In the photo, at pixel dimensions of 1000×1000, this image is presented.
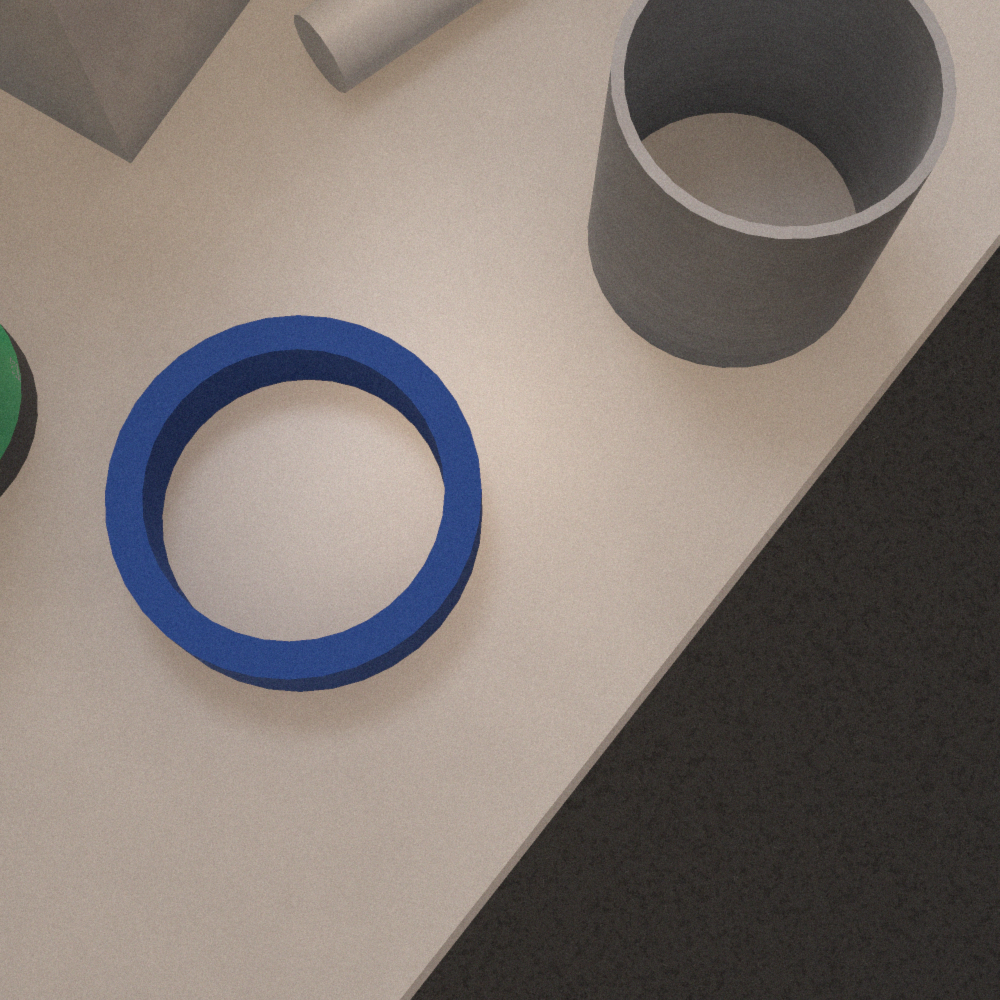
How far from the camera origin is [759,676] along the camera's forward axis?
108.2cm

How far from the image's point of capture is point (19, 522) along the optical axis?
0.399 m

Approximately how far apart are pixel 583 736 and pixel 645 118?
168 millimetres

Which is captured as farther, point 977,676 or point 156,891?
point 977,676

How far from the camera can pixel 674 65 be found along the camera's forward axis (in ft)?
1.284

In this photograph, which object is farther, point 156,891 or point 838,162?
point 838,162

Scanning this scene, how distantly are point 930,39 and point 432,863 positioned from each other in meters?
0.231

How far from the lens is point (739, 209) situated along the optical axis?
418 mm

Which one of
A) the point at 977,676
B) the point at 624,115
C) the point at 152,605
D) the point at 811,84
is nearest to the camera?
the point at 624,115

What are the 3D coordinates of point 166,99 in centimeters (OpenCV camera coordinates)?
(-9.5, -11.4, 42.4)

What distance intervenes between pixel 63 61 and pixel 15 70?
0.118 ft

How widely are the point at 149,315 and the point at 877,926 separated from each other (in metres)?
0.800

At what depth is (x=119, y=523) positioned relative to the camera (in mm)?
374

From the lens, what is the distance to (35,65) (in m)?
0.395

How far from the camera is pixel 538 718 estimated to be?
0.386 meters

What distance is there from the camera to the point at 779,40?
38.7 centimetres

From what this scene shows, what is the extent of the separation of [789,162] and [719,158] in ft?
0.065

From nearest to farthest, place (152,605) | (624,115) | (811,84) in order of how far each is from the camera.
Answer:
(624,115) < (152,605) < (811,84)

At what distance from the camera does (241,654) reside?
0.366m

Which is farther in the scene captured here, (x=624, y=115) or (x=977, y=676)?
(x=977, y=676)

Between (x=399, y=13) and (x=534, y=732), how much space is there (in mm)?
199

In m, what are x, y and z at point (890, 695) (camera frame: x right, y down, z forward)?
(0.282, 0.141, 1.079)

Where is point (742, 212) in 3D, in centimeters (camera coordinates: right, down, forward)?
(6.8, -8.0, 41.8)
